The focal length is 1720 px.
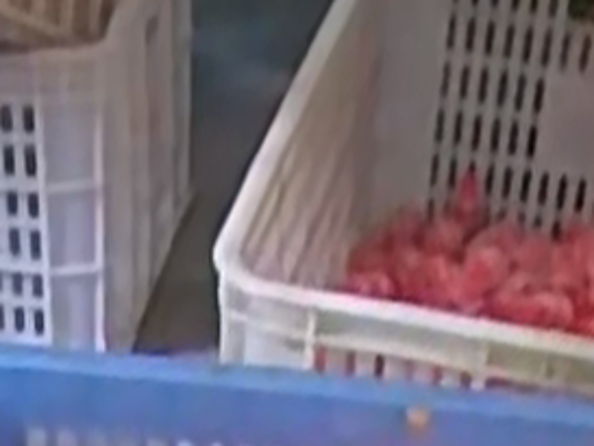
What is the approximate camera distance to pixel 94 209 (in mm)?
1345

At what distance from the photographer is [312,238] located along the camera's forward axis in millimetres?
1179

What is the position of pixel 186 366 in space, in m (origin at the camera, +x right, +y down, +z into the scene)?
(-0.057, 0.073, 0.875)

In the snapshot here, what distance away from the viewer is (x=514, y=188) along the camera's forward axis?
1.529 meters

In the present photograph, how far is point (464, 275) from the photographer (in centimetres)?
131.1

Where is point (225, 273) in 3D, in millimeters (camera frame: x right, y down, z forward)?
(-40, 28, 948)

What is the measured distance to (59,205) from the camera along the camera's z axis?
1.308 metres

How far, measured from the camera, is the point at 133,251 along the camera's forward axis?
141.7 centimetres

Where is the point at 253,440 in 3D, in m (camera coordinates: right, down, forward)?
(-0.022, 0.111, 0.876)

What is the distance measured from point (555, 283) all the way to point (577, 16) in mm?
239

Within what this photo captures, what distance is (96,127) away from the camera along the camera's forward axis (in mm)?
1274

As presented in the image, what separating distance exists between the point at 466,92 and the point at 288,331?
2.029 feet

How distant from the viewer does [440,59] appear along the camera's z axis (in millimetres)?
1484

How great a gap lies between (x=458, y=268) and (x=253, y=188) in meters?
0.365

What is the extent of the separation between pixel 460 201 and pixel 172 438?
0.716m

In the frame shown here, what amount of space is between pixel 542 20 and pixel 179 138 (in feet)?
1.059

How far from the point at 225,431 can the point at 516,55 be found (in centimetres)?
67.2

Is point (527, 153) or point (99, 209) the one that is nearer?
point (99, 209)

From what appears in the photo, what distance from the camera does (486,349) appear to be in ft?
3.030
